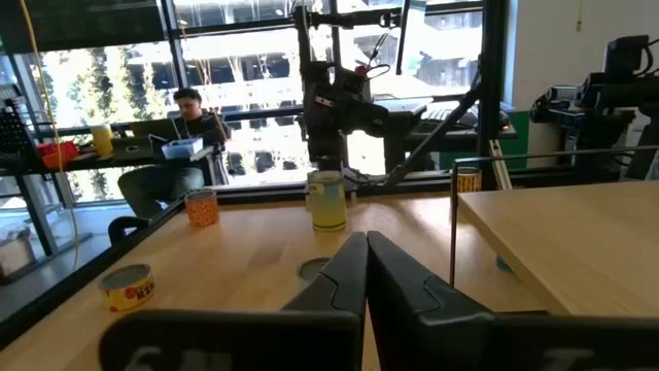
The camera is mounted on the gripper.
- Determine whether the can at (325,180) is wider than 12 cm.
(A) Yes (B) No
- B
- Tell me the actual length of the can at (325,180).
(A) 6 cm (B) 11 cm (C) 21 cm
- B
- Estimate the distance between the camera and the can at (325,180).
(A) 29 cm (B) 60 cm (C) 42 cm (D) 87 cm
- B
